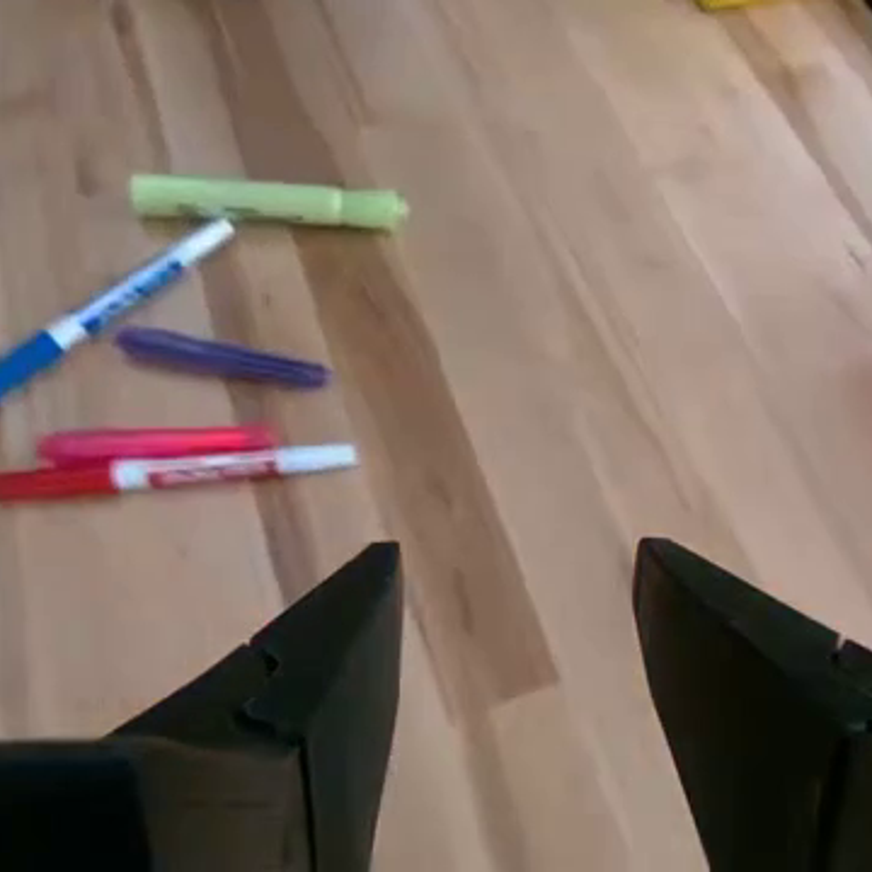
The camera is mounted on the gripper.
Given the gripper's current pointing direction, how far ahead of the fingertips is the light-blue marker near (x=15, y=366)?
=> 20.5cm.
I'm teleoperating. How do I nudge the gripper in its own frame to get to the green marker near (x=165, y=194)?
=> 13.9cm left, 3.3cm up, 26.9cm forward.
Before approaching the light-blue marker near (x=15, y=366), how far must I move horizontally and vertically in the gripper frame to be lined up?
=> 18.5cm left, 2.8cm down.
